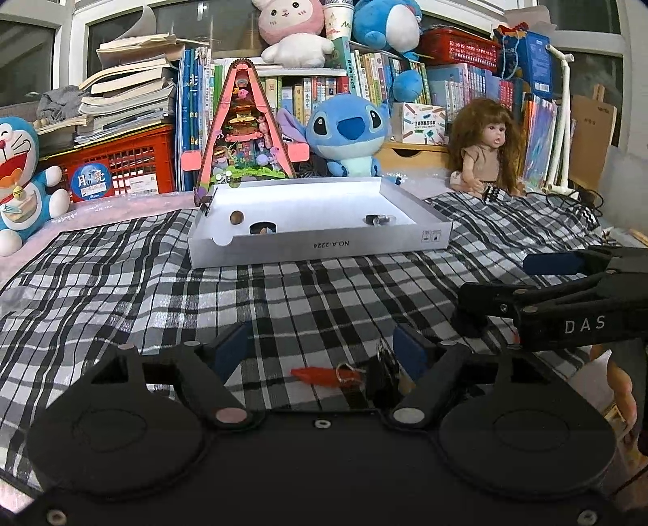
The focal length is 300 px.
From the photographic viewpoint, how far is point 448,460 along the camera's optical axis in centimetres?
4.3

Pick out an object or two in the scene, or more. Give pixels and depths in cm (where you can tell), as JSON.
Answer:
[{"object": "blue plush", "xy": [348, 133], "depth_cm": 47.8}, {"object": "doll", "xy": [488, 149], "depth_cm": 56.7}, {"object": "pink triangular toy house", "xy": [245, 133], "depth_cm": 46.3}, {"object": "dark cap", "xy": [263, 228]}, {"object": "white box lid", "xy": [320, 244], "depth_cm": 30.9}, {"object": "brown ball", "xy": [236, 218], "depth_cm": 39.2}]

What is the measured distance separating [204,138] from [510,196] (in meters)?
0.650

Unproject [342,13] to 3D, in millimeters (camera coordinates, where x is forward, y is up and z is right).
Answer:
(529, 555, 46)

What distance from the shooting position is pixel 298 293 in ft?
0.868

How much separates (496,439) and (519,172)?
0.855 metres

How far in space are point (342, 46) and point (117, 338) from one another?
659 millimetres

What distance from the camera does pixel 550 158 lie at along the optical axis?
26.66 inches

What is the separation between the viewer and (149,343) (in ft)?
0.642

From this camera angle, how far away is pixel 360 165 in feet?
1.719

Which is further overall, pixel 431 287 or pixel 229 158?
pixel 229 158

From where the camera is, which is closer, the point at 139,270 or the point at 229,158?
the point at 139,270

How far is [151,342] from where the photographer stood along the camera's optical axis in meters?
0.197

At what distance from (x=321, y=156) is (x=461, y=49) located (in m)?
0.497

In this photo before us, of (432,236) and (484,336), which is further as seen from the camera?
(432,236)

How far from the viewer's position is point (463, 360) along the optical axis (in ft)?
0.271

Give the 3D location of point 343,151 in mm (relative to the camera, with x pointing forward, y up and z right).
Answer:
(503, 178, 37)

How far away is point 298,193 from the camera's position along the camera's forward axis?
499 millimetres
